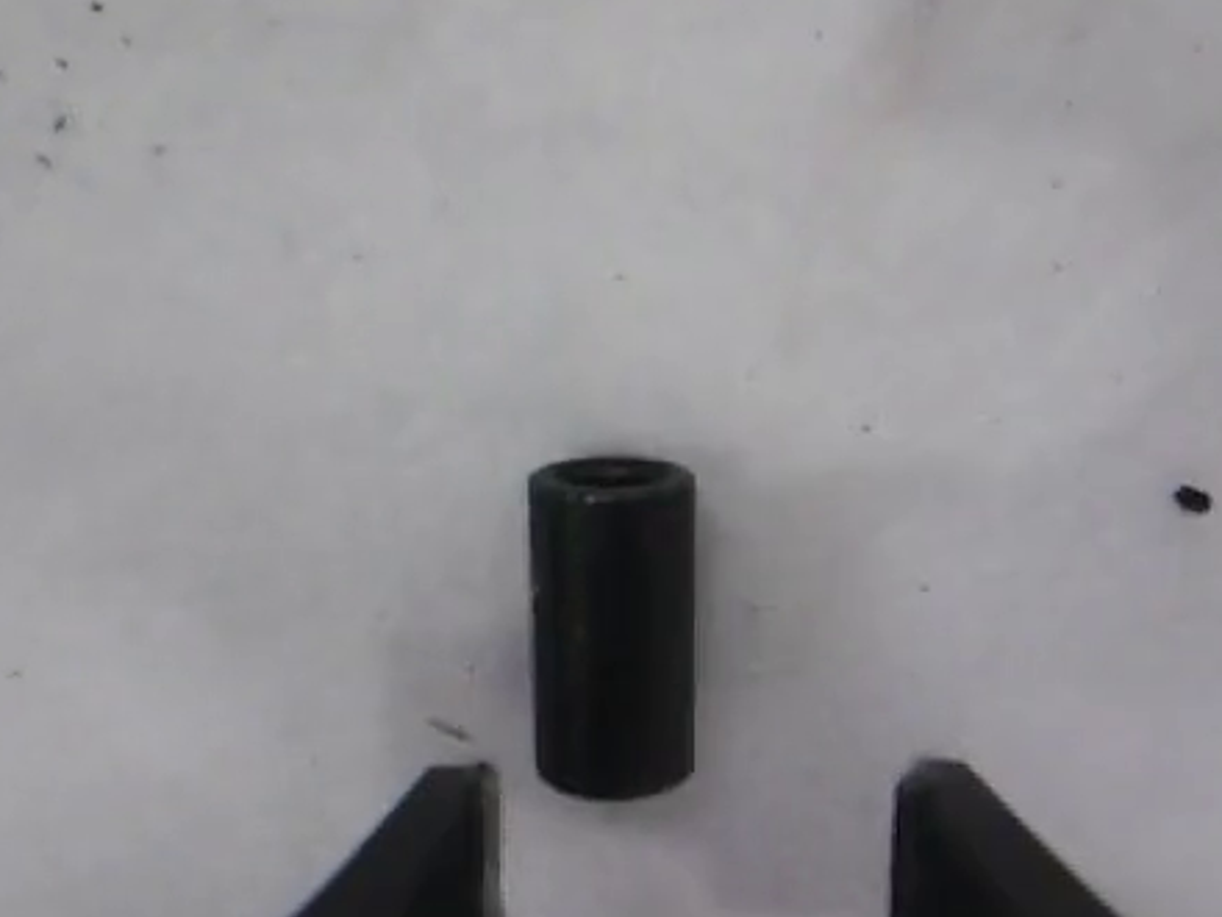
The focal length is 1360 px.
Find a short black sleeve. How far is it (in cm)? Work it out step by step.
Pixel: (612, 626)
Endpoints: (612, 457), (612, 801)
Span in the image = 801 - 457 = 344 px
Physical span ≈ 3.8 cm
Distance from the camera = focal length * physical span / span in the image = 1360 * 3.8 / 344 = 15.0 cm
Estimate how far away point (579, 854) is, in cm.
16.9
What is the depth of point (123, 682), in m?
0.160
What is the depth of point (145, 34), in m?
0.140
